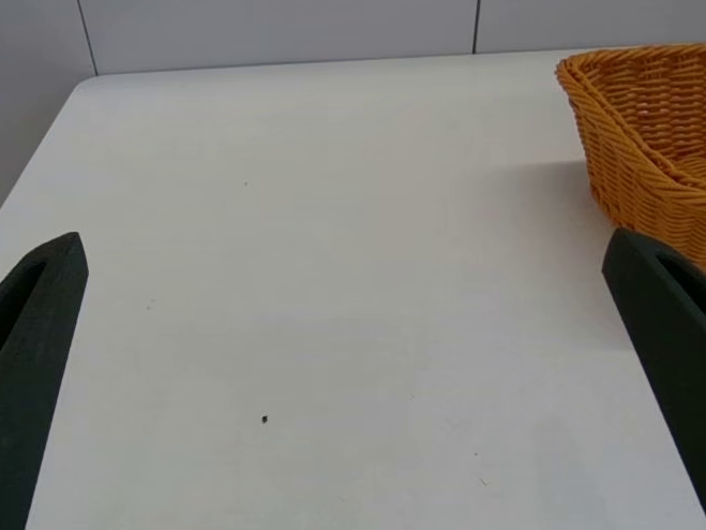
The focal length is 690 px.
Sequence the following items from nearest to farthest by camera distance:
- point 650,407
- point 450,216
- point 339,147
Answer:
point 650,407 < point 450,216 < point 339,147

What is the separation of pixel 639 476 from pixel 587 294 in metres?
0.132

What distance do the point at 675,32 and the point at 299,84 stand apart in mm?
390

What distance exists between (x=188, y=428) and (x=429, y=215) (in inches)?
9.34

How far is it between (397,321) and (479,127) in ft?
0.819

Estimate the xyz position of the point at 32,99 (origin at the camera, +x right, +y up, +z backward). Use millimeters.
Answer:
(-328, 169, -686)

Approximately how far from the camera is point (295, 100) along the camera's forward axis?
0.639 metres

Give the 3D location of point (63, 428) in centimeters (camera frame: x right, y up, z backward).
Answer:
(-15.3, -8.7, -35.3)

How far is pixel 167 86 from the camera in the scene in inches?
26.09

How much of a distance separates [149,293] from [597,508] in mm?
283

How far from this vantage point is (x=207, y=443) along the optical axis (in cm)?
34.8

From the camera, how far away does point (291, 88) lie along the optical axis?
65.9 cm

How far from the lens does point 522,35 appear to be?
2.343 ft

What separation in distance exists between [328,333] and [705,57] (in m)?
0.350

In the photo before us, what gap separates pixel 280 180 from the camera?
53.6 cm

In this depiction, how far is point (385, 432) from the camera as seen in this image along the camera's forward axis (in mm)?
356

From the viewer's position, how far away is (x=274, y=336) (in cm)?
40.8

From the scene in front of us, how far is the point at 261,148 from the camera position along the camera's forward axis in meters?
0.574

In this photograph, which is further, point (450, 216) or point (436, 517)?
point (450, 216)

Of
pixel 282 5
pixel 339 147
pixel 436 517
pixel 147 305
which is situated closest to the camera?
pixel 436 517

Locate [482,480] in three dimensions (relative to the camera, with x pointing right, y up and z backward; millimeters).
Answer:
(62, -104, -336)

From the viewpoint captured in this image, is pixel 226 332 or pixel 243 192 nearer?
pixel 226 332

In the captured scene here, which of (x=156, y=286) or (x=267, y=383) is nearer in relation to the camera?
(x=267, y=383)
